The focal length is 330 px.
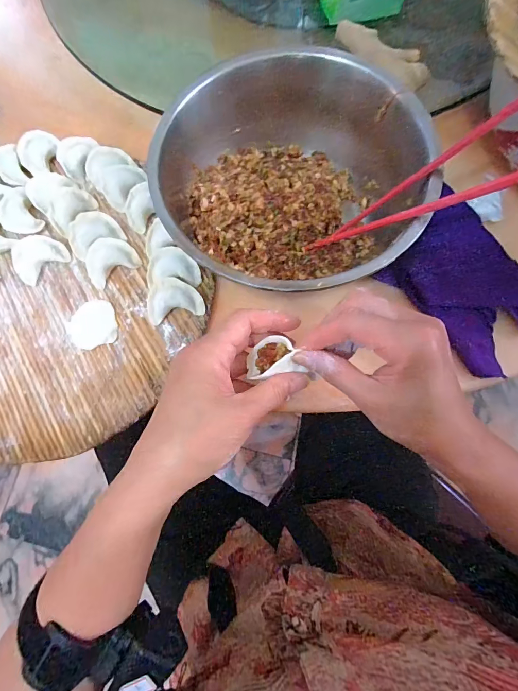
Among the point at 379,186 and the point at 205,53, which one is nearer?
the point at 379,186

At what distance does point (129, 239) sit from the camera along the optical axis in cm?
37.7

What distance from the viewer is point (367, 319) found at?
0.705 ft

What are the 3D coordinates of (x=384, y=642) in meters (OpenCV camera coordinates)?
(0.078, 0.185, 0.208)

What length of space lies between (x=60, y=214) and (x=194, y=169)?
0.509 feet

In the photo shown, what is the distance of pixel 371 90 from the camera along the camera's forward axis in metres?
0.317

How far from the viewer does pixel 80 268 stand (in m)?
0.374

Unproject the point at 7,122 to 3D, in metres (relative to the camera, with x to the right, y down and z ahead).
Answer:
(-0.334, -0.297, 0.445)

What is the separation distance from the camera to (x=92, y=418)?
32.9cm

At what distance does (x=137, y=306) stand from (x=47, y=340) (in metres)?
0.101

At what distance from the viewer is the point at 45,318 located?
36.0cm

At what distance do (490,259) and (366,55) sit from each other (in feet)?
0.903

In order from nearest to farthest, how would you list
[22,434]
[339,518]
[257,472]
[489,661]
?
[489,661], [22,434], [339,518], [257,472]

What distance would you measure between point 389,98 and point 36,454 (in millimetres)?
475

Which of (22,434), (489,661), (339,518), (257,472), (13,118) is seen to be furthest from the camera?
(257,472)

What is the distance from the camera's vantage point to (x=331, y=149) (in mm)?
383

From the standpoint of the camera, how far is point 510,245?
15.83 inches

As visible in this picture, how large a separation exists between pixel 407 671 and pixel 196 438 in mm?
180

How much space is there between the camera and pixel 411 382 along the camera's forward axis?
207mm

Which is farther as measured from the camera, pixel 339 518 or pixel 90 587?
pixel 339 518

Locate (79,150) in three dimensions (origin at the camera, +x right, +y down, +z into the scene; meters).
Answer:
(-0.207, -0.224, 0.384)

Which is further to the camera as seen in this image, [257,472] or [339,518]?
[257,472]

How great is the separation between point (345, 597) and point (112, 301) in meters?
0.346
